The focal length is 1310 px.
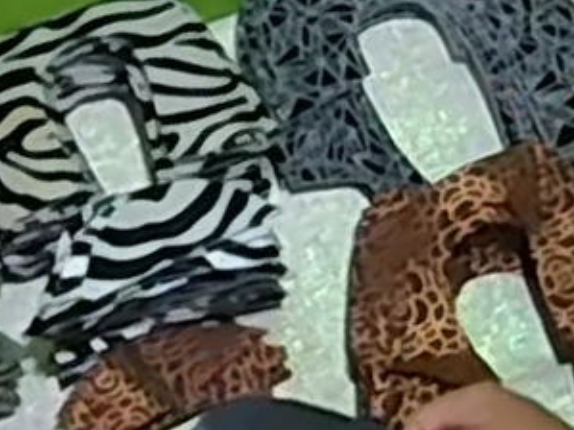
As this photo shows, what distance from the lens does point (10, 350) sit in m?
0.674

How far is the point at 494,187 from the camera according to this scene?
0.690 meters

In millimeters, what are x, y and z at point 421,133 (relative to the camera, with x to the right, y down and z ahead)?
(79, -48, 776)

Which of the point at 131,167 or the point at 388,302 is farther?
the point at 131,167

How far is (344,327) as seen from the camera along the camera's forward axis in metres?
0.702

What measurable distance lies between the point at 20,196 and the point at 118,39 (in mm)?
117

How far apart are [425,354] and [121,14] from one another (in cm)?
26.4

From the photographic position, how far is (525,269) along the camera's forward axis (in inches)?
27.78

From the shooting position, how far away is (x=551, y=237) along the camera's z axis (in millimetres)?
694

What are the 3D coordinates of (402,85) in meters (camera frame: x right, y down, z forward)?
(0.069, -0.078, 0.789)

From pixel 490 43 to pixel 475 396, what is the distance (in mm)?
252

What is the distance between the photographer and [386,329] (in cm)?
66.9

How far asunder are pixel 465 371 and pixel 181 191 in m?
0.168

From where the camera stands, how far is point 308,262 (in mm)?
725

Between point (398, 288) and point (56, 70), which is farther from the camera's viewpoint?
point (56, 70)

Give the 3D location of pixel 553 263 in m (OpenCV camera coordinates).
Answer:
(0.139, 0.025, 0.690)

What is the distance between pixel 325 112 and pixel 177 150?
9.7 centimetres

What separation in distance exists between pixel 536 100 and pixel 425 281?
13.5 centimetres

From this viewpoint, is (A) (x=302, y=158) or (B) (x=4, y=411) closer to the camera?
(B) (x=4, y=411)

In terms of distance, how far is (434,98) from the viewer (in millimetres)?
784

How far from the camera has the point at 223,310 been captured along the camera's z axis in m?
0.694
